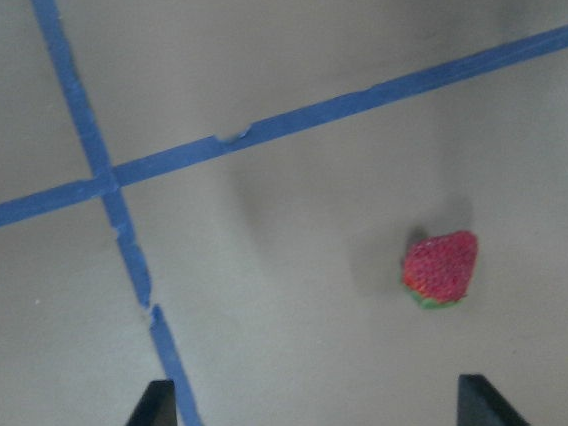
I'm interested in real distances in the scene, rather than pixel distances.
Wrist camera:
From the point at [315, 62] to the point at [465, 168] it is 8.9 centimetres.
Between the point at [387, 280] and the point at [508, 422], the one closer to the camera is the point at [508, 422].
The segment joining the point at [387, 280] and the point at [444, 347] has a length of 4.9 centimetres.
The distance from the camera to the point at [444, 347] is 24.3 centimetres.
